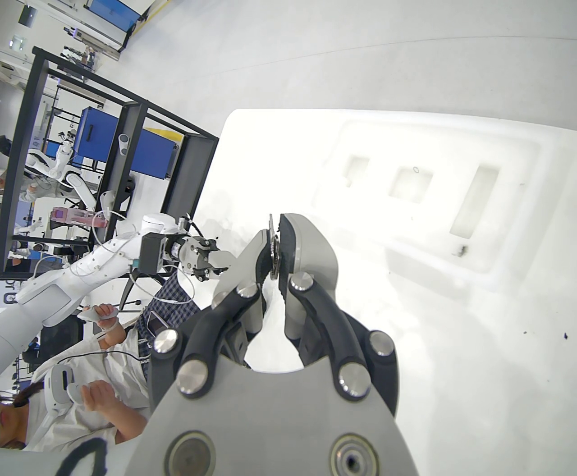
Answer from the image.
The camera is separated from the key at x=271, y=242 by 11.8 cm.
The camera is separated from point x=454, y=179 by 28.5 cm.
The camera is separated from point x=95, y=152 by 168.9 cm.
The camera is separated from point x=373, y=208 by 34.5 cm.
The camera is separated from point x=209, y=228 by 65.9 cm.
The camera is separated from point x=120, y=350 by 76.1 cm.
